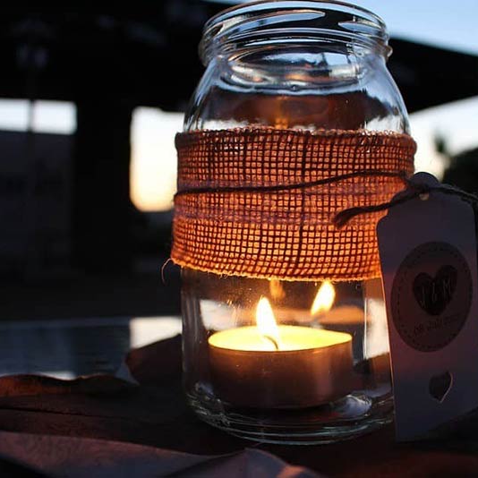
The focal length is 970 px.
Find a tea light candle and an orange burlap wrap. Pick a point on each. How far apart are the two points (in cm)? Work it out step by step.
Tea light candle: pixel (279, 363), depth ≈ 25.9 cm
Orange burlap wrap: pixel (284, 213), depth ≈ 26.7 cm
Gap in the image plane ≈ 4.0 cm
Depth gap = 26.7 - 25.9 = 0.8 cm
Distance = sqrt(gap in the image plane^2 + depth gap^2) = sqrt(4.0^2 + 0.8^2) = 4.1 cm
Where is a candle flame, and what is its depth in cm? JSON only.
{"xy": [267, 322], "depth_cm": 27.6}
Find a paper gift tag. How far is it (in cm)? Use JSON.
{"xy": [431, 309], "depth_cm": 25.9}
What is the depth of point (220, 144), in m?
0.27
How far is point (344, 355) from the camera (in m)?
0.27
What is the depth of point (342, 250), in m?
0.27
